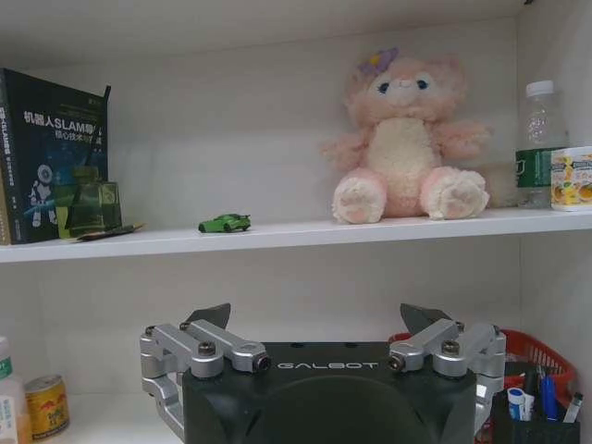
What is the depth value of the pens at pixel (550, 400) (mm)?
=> 463 millimeters
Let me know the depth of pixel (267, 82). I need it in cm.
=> 67.0 centimeters
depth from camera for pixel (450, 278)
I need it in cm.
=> 67.6 centimeters
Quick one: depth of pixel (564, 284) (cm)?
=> 54.0 centimeters
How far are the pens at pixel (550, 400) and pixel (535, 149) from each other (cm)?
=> 33.4 centimeters
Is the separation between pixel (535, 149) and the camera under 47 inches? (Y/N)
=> Y
